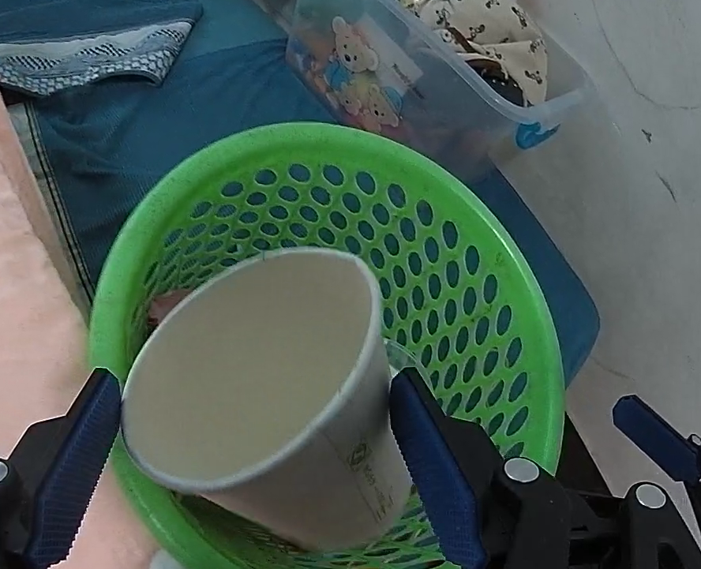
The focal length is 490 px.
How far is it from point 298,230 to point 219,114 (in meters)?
0.395

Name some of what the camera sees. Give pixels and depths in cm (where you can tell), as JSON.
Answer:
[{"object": "green basket", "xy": [531, 300], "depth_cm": 30.1}, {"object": "tilted paper cup", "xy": [255, 371]}]

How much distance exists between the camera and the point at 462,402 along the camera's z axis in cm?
34.0

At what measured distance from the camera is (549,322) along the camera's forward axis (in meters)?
0.299

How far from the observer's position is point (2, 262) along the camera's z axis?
172 millimetres

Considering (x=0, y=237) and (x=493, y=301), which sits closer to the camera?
(x=0, y=237)

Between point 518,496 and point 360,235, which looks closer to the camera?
point 518,496

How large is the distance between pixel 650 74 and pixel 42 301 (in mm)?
799

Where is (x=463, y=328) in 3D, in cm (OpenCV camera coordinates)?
(8.2, 3.2, 34.4)

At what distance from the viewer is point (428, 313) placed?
365 mm

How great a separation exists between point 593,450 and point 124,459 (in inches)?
41.77

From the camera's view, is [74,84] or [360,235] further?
[74,84]

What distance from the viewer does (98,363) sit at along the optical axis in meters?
0.164

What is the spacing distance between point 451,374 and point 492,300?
67 mm

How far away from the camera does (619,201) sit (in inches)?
28.44

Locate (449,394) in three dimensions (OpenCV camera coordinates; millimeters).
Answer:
(75, 82, 352)

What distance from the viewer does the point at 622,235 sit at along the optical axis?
2.430 feet

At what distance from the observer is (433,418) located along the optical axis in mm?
100
